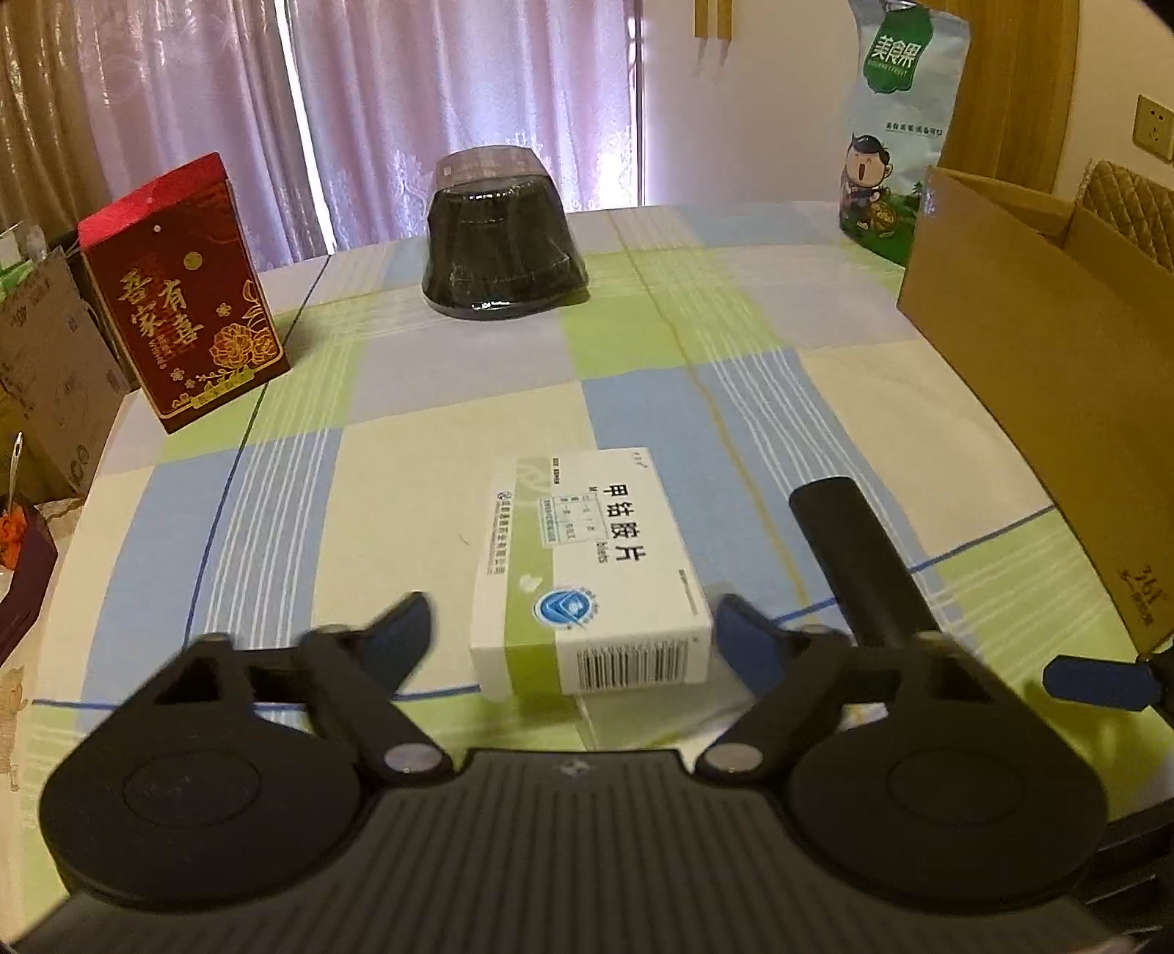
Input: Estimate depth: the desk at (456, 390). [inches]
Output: 12.7 inches
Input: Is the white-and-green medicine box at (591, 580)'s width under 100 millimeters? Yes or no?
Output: Yes
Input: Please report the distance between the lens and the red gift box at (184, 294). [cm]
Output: 26.5 centimeters
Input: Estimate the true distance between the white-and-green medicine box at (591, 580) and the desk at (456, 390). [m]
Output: 0.191 meters
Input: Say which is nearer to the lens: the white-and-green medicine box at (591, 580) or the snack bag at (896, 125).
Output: The white-and-green medicine box
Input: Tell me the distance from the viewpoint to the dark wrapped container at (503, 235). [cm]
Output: 35.2 centimeters
